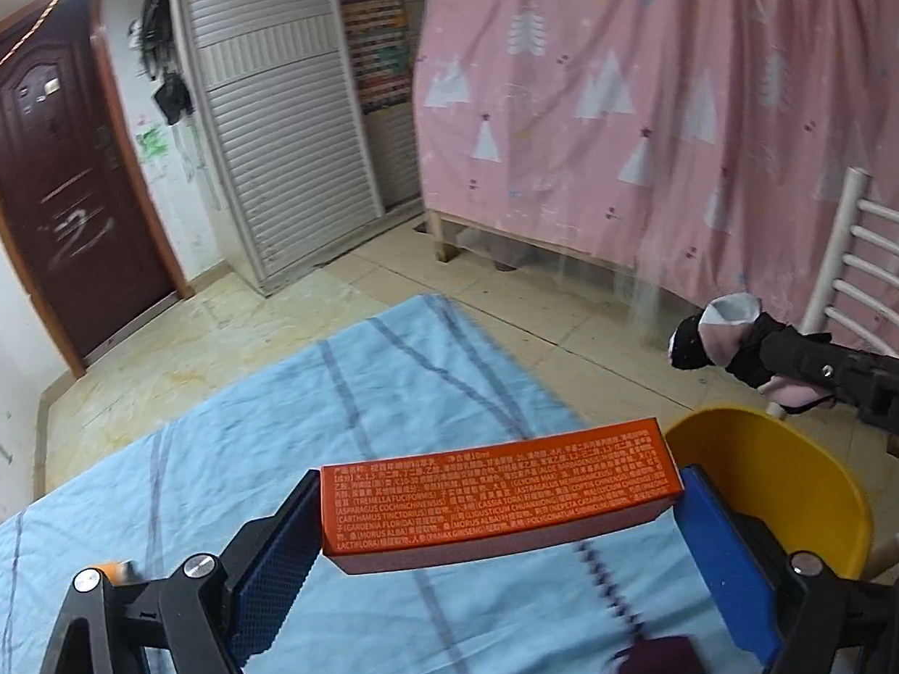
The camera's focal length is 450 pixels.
Input: Set the gripper width for the orange box located at x=436, y=509: how wide is it? I need it in cm.
Output: Roughly 2.7 cm.
